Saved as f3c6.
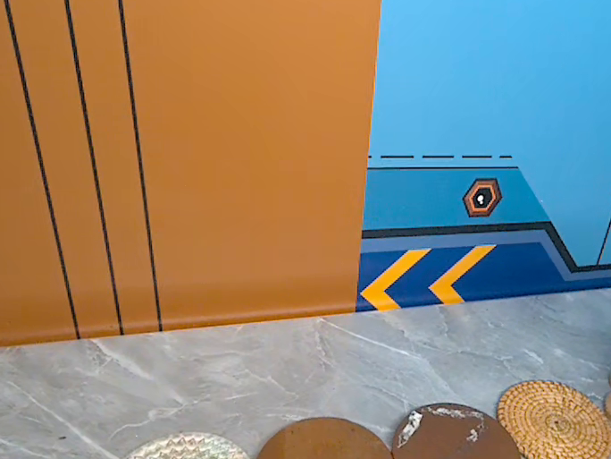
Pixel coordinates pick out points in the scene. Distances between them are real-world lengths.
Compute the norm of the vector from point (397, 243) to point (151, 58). About 11.1 in.
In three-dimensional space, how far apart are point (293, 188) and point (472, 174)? About 7.5 in.
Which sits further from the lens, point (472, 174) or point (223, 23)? Point (472, 174).
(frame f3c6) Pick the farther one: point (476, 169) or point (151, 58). Point (476, 169).
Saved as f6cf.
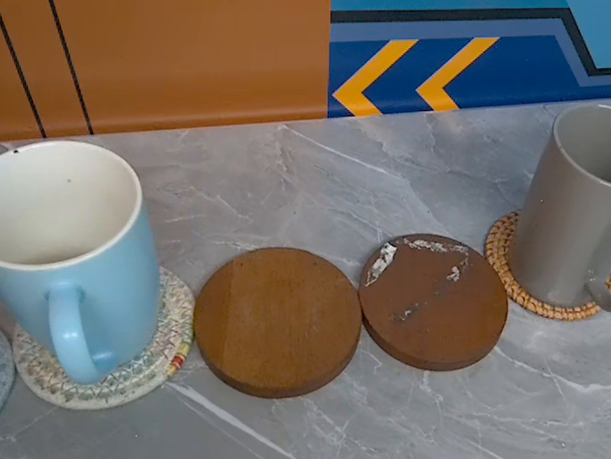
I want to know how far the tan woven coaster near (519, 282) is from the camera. About 17.0 in.
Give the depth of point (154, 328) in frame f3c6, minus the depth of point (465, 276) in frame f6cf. 8.3 in.
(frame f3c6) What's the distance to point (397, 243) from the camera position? About 25.6 in.
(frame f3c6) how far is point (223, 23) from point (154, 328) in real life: About 11.2 in.
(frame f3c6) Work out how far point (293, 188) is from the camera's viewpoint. About 23.7 in.
